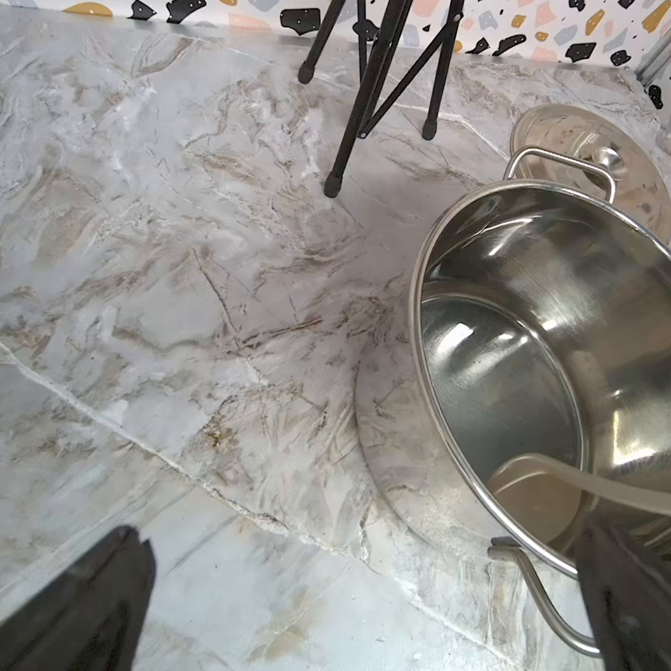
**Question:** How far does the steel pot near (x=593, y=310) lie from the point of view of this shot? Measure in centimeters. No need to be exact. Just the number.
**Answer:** 42

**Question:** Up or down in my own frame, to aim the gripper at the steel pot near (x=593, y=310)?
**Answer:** down

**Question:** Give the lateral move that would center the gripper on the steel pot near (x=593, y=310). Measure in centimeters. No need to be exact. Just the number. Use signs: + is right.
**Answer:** 22

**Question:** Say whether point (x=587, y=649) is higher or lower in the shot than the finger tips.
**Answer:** lower

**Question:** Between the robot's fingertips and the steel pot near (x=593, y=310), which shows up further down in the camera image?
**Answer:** the robot's fingertips

